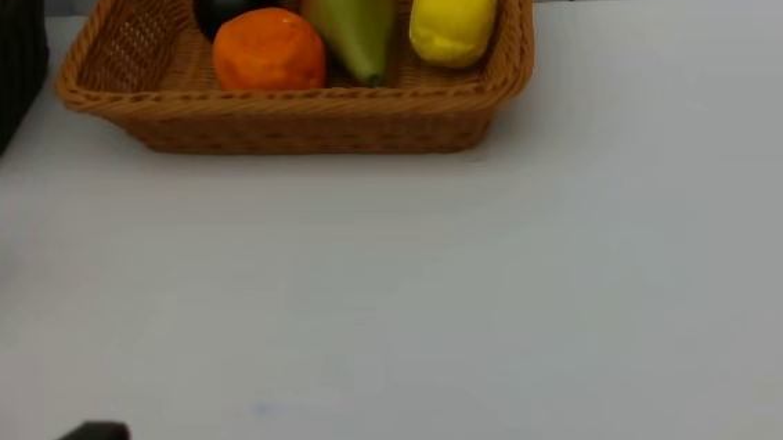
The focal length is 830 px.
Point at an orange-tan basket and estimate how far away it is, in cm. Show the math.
Pixel: (320, 125)
Endpoints: (68, 51), (533, 40)
Span in the image = √((533 − 68)² + (51 − 40)²) = 465 px
True span ≈ 29.3 cm
Depth = focal length × true span ÷ span in the image = 830 × 29.3 ÷ 465 = 52.3 cm
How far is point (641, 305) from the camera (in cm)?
46.3
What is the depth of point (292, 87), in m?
0.542
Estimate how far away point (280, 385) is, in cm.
44.1
